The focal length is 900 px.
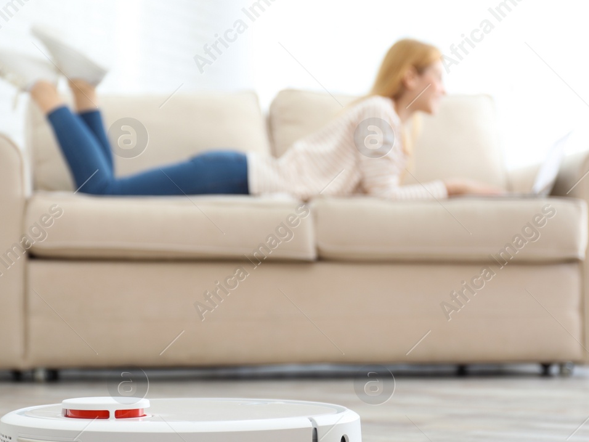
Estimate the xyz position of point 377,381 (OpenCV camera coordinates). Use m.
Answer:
(0.24, 0.47, 2.61)

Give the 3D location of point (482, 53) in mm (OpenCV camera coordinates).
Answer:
(801, -711, 3908)

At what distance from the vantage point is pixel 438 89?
3.05 metres

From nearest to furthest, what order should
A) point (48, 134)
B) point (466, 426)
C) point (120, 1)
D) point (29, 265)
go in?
point (466, 426)
point (29, 265)
point (48, 134)
point (120, 1)

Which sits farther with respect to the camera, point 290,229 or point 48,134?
point 48,134

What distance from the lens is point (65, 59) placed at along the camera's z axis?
287cm

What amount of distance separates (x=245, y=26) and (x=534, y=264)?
2329 millimetres

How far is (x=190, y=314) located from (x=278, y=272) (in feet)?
0.93

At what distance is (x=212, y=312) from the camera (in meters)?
2.55

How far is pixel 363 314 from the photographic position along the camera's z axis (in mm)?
2644

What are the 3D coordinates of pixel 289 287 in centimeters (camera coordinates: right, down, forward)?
(-2, 19, 260)

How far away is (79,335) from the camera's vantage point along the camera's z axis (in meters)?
2.48

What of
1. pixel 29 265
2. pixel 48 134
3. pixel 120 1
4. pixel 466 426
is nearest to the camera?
pixel 466 426

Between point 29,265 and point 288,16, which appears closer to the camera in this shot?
point 29,265

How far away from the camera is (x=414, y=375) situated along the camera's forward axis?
281 centimetres

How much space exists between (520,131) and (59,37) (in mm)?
1958

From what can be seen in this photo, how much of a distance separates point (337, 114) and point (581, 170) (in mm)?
999

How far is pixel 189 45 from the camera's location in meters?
4.59

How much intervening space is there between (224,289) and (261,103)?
1804mm

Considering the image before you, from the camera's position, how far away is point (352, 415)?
86cm

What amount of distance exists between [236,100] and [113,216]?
1.15m

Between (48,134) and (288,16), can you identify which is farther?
(288,16)

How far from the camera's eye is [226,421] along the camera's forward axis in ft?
2.61
